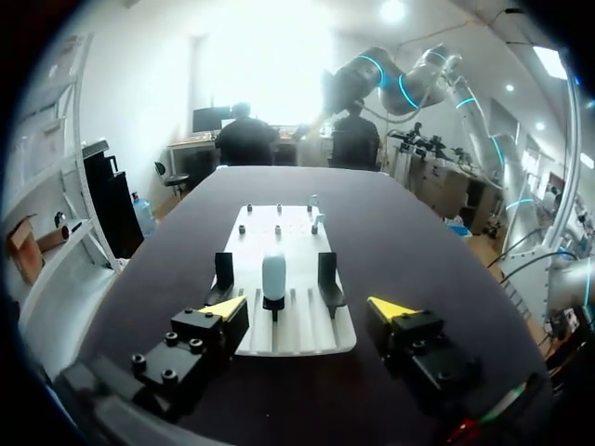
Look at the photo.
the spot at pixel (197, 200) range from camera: 432 millimetres
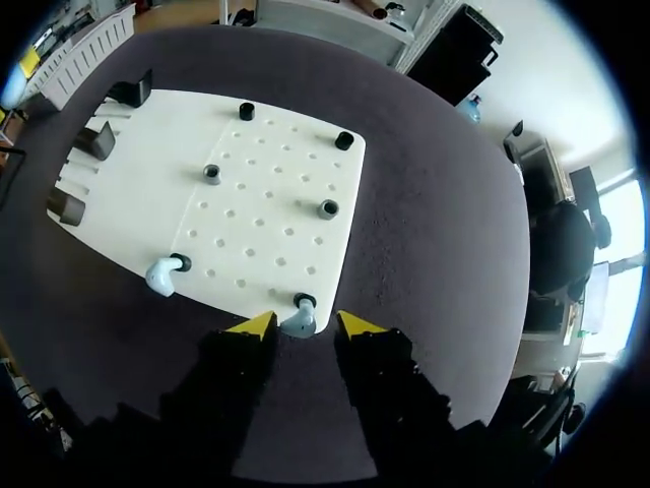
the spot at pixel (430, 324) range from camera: 159 millimetres
